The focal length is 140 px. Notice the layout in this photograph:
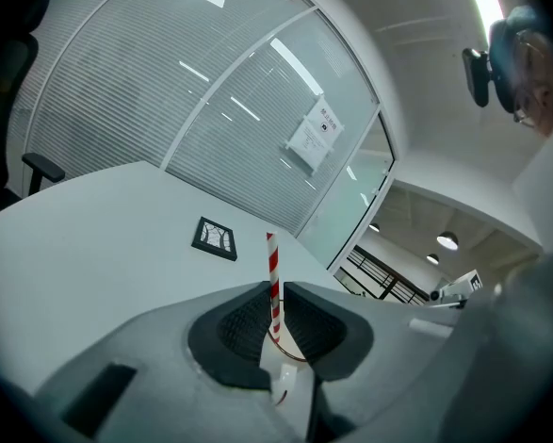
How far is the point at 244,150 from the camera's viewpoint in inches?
30.39

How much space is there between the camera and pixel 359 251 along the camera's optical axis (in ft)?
6.42

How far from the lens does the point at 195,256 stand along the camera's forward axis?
0.28 metres

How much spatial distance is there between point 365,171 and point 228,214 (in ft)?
5.30

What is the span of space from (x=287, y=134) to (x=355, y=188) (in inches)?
43.08

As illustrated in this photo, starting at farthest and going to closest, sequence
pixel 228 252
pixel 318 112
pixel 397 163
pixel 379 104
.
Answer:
pixel 397 163 → pixel 379 104 → pixel 318 112 → pixel 228 252

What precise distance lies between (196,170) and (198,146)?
129mm

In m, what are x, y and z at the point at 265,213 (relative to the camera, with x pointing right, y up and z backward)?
(-0.083, 0.058, -1.031)

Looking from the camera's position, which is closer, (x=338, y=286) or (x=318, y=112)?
(x=338, y=286)

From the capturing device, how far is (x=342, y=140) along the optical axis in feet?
3.41

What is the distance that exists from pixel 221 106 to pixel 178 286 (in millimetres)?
841

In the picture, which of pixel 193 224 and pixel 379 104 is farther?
pixel 379 104

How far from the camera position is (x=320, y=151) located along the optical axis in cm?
97.8

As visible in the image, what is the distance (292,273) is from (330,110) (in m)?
1.13

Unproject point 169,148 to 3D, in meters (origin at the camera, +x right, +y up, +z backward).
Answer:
(-0.557, 0.370, -0.581)

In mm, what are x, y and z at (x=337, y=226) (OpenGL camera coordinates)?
(738, -67, -1636)

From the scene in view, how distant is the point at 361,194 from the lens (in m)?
1.61

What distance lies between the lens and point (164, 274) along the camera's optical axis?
19.1 centimetres

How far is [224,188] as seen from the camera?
822mm

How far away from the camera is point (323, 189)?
118.6 cm

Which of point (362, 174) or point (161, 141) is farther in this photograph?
point (362, 174)

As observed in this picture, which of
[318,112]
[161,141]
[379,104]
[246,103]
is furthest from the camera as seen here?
[379,104]

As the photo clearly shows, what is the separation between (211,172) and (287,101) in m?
0.65
